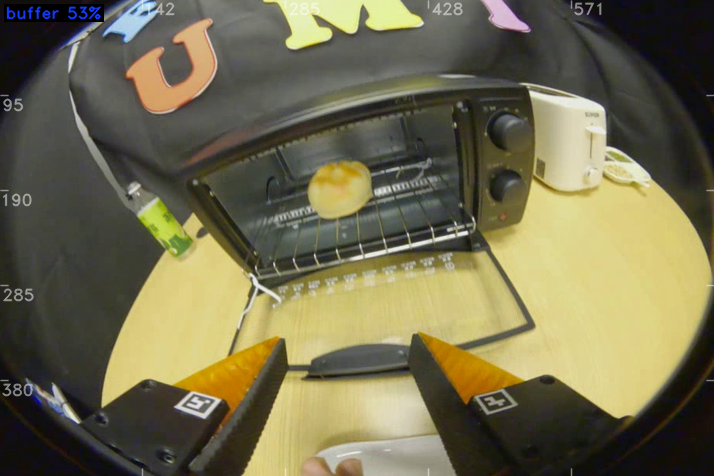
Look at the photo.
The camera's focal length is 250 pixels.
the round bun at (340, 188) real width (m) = 0.066
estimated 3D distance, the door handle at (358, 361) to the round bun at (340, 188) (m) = 0.177
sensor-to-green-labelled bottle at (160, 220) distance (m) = 0.377
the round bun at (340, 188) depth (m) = 0.241
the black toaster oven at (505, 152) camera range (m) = 0.175
